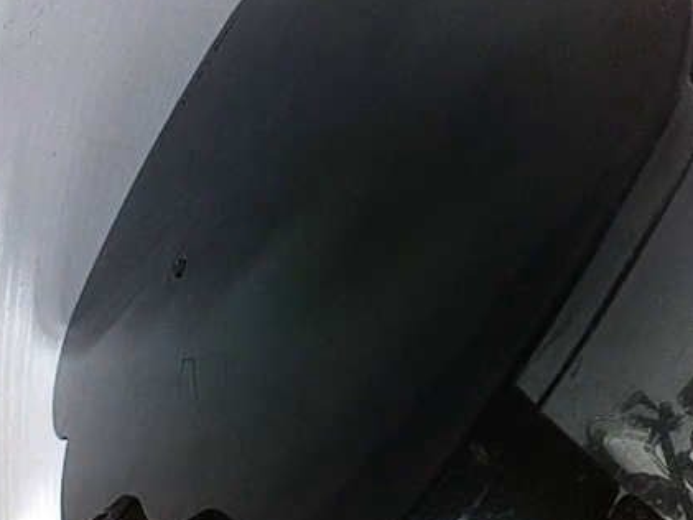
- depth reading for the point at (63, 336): 8.7 in
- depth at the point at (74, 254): 8.3 in
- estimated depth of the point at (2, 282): 7.9 in
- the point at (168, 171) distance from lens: 7.2 in
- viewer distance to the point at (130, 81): 7.6 in
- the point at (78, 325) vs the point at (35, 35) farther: the point at (78, 325)
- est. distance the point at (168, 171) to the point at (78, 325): 3.1 in
